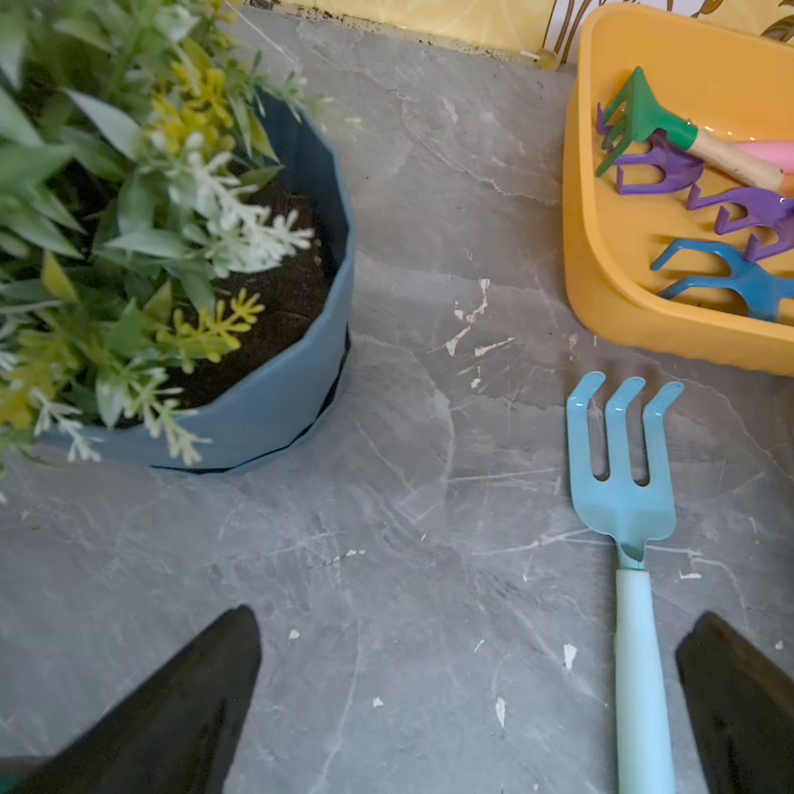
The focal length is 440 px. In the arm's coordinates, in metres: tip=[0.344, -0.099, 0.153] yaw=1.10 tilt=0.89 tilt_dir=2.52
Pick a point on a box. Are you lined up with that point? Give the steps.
Box: at (717, 352)
Spot straight below the gripper: (409, 609)
Gap right in the image ≈ 0.180 m
Gap up in the image ≈ 0.133 m
Image right, in the arm's axes = (cos(yaw), sin(yaw)) = (cos(1.10), sin(1.10)) = (0.454, 0.891)
Image up, in the arm's axes = (-sin(yaw), cos(yaw)) = (-0.891, 0.454)
Move = gap right * image right + gap up * image up = 0.180 * (0.454, 0.891) + 0.133 * (-0.891, 0.454) = (-0.037, 0.221) m
Target = tip + move = (0.344, -0.099) + (-0.037, 0.221) = (0.307, 0.122) m
Length of the move = sqrt((-0.037)^2 + 0.221^2) = 0.224 m
Lined up (within 0.02 m)? 0.224 >= 0.02, so no
